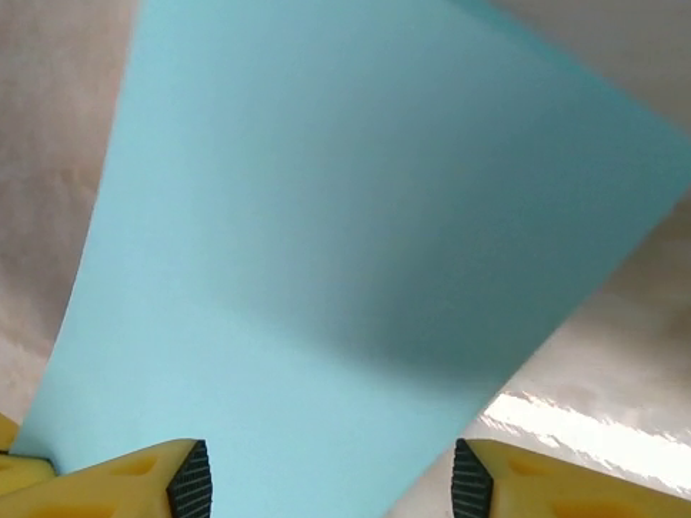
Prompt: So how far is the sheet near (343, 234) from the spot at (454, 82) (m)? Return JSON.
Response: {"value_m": 0.045}

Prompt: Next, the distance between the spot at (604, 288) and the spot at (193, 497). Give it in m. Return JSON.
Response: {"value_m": 0.085}

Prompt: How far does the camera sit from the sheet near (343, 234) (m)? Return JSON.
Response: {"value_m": 0.140}

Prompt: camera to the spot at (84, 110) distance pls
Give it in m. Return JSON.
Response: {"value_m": 0.211}

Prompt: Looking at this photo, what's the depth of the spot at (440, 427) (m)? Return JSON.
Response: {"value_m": 0.142}

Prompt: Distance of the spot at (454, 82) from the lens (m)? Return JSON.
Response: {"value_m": 0.118}

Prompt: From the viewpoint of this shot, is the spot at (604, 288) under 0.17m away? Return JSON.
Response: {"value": true}

